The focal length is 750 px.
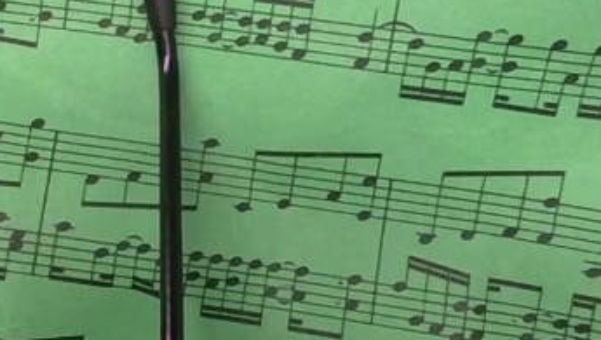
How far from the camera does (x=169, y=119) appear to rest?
115mm

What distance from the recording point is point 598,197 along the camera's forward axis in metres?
0.12

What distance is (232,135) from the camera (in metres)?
0.12

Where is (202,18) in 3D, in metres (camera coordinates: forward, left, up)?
(0.118, 0.016, 0.024)

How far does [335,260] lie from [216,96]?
0.103 feet

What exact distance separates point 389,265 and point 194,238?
30 mm

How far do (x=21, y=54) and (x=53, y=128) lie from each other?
13mm

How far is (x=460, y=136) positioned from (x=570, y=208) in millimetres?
19

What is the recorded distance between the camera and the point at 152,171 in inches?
4.61

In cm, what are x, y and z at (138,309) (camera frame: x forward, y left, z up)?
(11.8, 2.6, -2.2)

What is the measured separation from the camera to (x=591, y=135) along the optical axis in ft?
0.40

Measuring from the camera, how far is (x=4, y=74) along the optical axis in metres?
0.12

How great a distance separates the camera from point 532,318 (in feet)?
0.40

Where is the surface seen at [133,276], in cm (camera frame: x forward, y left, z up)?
(11.8, 2.7, -1.7)

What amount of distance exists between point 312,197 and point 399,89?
0.070 feet

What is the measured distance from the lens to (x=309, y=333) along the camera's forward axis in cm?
11.9

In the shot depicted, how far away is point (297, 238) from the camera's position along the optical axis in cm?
11.9

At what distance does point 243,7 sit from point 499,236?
5.2 centimetres
